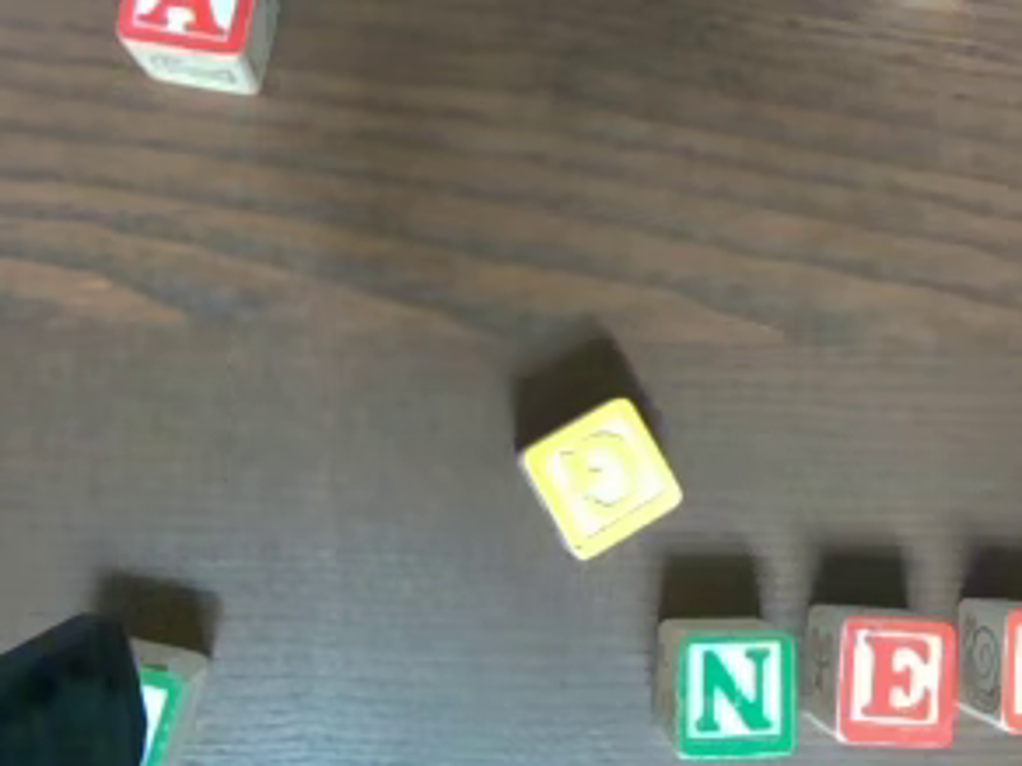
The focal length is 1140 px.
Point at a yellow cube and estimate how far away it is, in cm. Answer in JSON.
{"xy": [596, 470], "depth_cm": 27.9}
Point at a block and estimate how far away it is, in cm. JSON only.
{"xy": [201, 5], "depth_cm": 27.7}
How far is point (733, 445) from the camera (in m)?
0.317
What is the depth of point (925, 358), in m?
0.332
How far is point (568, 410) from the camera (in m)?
0.310
